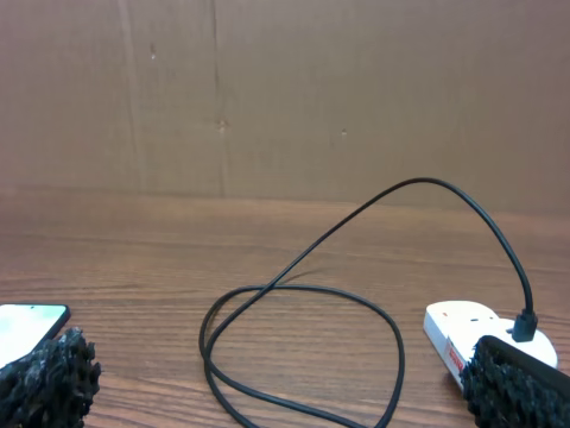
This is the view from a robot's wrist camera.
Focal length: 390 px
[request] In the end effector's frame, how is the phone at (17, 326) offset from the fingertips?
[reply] 250 millimeters to the left; 171 millimeters down; 203 millimeters forward
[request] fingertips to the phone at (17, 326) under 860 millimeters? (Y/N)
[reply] Y
